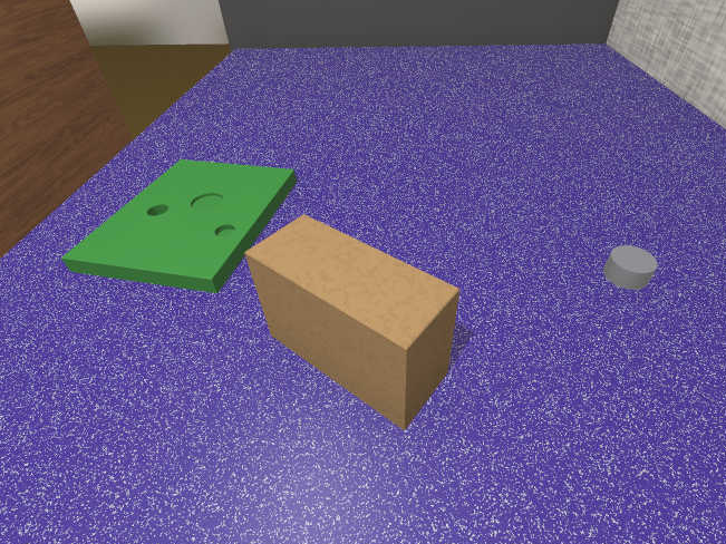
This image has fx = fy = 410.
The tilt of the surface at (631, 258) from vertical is 90°.
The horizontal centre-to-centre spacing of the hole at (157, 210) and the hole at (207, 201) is 0.047 meters.
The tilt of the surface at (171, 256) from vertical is 90°.
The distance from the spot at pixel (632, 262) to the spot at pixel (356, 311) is 0.248 meters.
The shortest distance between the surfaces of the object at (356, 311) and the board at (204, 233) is 0.071 meters.
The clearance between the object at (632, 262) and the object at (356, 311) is 0.170 meters.
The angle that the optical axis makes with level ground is 43°.
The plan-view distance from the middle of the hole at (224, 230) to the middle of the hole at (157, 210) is 0.085 meters.
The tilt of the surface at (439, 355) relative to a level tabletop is 90°.
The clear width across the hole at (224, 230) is 0.018 meters.
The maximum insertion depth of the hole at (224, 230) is 0.006 meters.
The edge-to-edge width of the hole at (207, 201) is 0.032 meters.
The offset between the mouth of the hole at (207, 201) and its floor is 0.003 meters.
